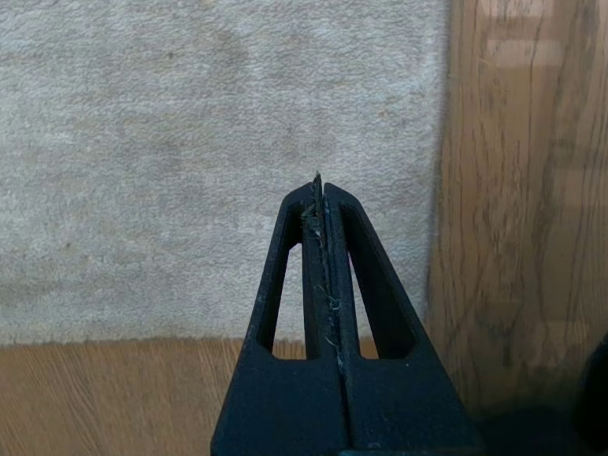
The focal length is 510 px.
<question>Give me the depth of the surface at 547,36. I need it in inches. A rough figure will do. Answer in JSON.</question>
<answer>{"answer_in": 17}</answer>
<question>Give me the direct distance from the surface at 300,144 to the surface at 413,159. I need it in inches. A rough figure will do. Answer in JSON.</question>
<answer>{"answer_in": 4}</answer>
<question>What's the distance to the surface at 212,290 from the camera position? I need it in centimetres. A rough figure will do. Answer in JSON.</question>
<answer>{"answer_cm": 50}</answer>
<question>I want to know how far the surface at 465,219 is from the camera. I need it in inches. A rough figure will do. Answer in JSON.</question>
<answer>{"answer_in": 19}</answer>
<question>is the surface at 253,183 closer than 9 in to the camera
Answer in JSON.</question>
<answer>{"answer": false}</answer>
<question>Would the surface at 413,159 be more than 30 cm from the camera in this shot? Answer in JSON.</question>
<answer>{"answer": true}</answer>
